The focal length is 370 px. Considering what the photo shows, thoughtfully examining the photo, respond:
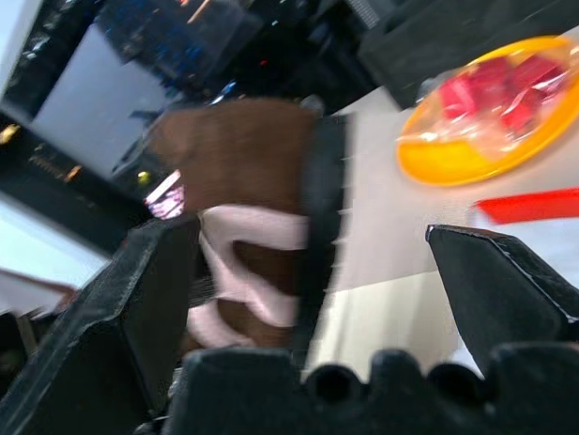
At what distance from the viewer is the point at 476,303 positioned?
82 mm

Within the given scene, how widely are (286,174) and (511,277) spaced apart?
0.223 feet

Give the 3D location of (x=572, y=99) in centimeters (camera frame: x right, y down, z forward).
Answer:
(24.8, -10.4, 32.1)

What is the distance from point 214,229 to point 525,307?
3.34 inches

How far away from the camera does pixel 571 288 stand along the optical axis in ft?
0.207

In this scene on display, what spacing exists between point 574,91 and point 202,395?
0.405 m

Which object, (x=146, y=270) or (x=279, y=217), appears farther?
(x=279, y=217)

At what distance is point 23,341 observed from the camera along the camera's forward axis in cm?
15.0

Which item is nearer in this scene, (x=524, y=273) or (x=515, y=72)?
(x=524, y=273)

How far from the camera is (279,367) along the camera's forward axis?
4.9 centimetres

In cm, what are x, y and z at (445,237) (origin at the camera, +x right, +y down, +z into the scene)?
(3.9, 0.5, 9.4)

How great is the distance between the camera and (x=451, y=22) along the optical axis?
1.386ft

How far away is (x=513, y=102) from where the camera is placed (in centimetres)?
34.2

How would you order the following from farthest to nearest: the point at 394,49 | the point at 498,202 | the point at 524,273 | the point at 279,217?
1. the point at 394,49
2. the point at 498,202
3. the point at 279,217
4. the point at 524,273

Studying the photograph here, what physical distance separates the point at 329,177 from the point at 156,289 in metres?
0.062

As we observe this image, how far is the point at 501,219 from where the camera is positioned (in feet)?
0.974

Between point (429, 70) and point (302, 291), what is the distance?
46.4 centimetres

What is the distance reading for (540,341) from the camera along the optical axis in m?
0.062

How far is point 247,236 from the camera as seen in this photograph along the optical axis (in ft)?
0.381

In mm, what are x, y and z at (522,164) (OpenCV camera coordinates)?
(208, -47, 329)

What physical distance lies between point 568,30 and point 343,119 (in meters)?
0.412

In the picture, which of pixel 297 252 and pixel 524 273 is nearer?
pixel 524 273

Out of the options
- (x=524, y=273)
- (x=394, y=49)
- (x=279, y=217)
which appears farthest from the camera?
(x=394, y=49)
